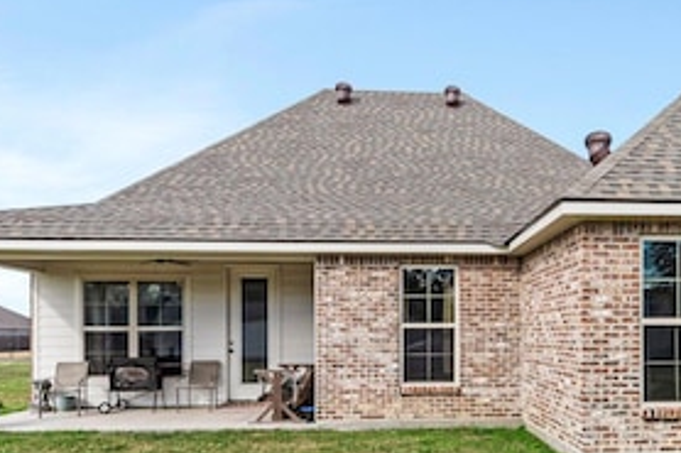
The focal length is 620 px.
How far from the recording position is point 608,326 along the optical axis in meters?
6.47

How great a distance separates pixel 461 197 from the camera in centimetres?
1113

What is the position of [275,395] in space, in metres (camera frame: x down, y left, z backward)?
(2.78, 1.00, -10.19)

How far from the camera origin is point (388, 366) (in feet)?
31.4

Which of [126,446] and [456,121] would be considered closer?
[126,446]

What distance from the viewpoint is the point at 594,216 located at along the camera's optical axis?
257 inches

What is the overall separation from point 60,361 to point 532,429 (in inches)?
357

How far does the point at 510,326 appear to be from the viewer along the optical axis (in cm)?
942

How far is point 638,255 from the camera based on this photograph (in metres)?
6.57

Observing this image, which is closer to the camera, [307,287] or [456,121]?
[307,287]

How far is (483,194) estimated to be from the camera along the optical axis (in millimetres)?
11286

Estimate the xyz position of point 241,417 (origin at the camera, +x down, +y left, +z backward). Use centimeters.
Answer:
(333, 165, -1085)

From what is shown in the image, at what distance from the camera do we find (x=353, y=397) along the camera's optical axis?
958cm

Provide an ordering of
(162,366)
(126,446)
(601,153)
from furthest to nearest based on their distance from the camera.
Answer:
(162,366), (601,153), (126,446)

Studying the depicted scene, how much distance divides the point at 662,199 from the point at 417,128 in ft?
28.1

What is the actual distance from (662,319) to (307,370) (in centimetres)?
635

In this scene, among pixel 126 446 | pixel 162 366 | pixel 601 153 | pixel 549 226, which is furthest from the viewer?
pixel 162 366

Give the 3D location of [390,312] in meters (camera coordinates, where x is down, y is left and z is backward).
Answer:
(1.35, -0.83, -9.67)

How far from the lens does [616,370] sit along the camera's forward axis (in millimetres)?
6394

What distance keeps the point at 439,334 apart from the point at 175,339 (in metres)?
5.58

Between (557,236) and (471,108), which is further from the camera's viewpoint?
(471,108)

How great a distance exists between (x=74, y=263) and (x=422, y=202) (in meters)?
6.47

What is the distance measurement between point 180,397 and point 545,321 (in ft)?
24.7
